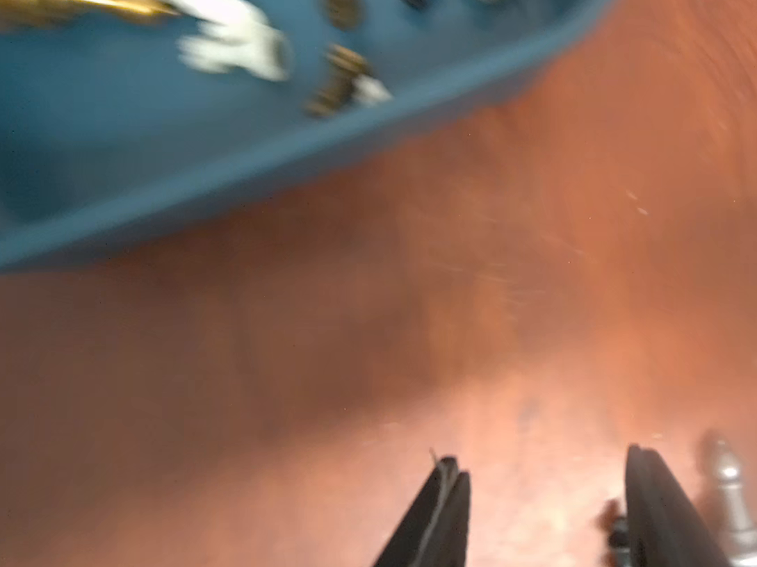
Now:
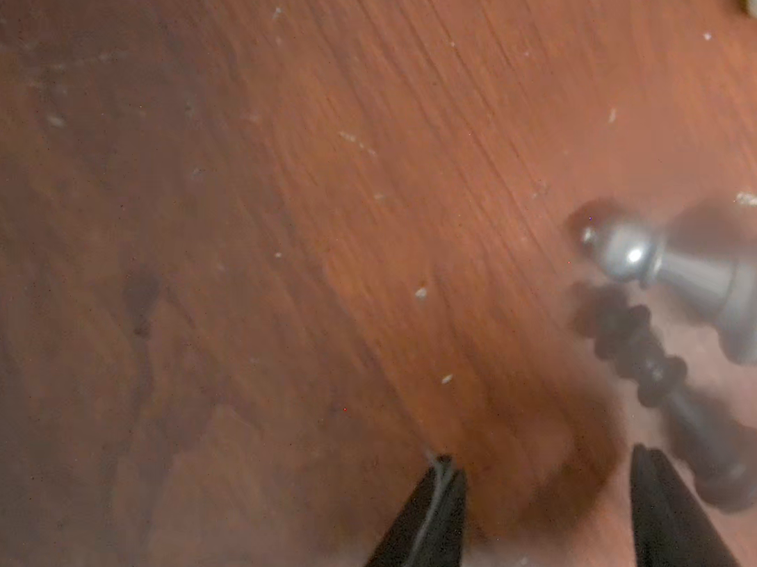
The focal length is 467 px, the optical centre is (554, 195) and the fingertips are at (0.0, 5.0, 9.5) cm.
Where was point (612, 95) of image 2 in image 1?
[756, 351]
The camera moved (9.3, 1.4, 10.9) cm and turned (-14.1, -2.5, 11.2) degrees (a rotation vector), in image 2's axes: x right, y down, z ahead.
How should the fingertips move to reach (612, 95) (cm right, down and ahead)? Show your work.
Match in image 1: (756, 351)
Lens distortion: small
Without the rotation = (756, 351) rotated by (14.1, 2.5, -11.2) degrees = (787, 191)
Parallax in x = 787 - 612 = 175 px
Pixels from centre = 787 - 554 = 233 px
Depth = (focal length · move right - pixels from centre · move ahead) / parallax = (467 · 9.3 - 233 · 10.9) / 175 = (4343.1 - 2539.7) / 175 = 1803.4 / 175 = 10.3 cm
Right of the camera = (x - centre x) · depth / focal length = (612 - 554) · 10.3 / 467 = 1.3 cm
Down from the camera = (y - centre y) · depth / focal length = (95 - 195) · 10.3 / 467 = -2.2 cm
Offset = (right, down, depth) - fingertips = (1.3, -2.2, 10.3) - (0.0, 5.0, 9.5) = (1.3, -7.2, 0.8) cm
Between the fingers? no
